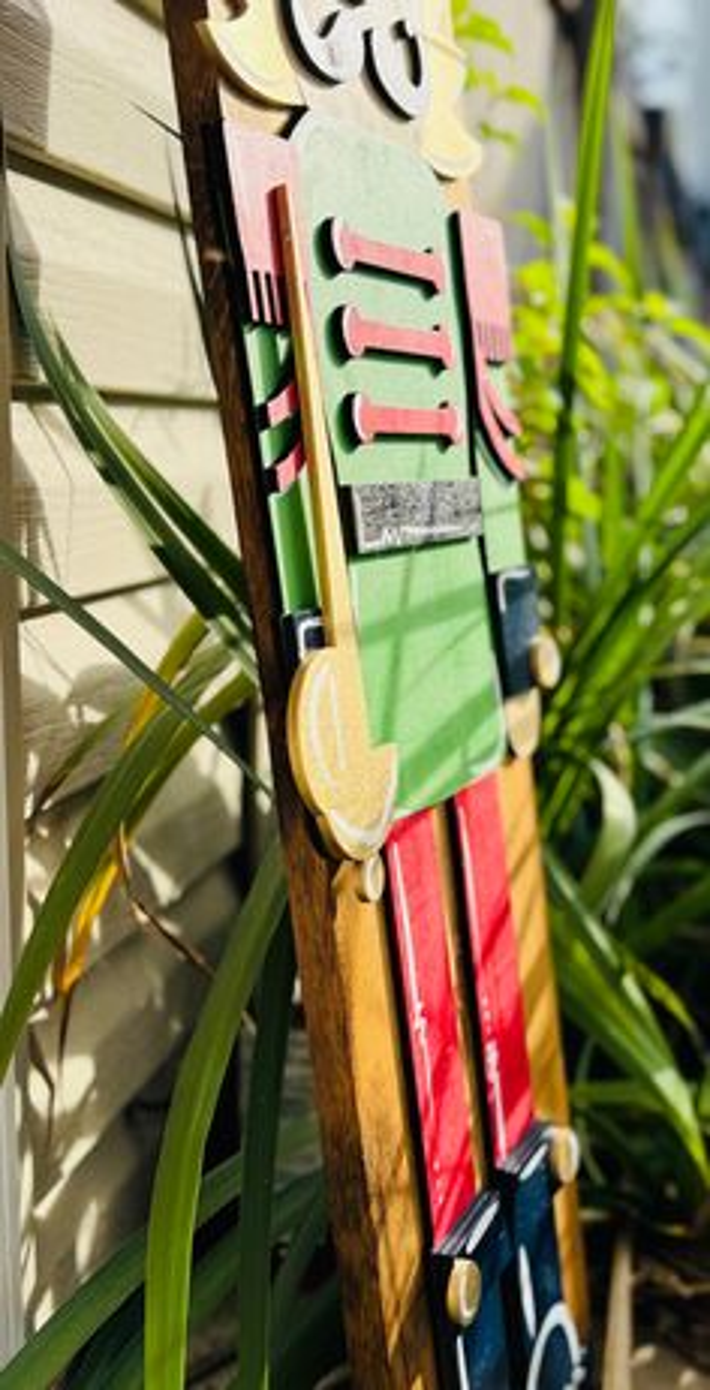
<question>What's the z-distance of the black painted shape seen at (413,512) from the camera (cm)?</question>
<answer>169.7 centimeters</answer>
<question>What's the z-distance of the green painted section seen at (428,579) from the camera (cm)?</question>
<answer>173.2 centimeters</answer>
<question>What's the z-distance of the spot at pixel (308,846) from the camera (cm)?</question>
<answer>153.2 centimeters</answer>
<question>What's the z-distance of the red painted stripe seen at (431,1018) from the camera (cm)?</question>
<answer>166.8 centimeters</answer>
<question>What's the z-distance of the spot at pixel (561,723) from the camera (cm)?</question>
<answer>208.8 centimeters</answer>
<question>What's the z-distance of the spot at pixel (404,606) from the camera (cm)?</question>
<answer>168.3 centimeters</answer>
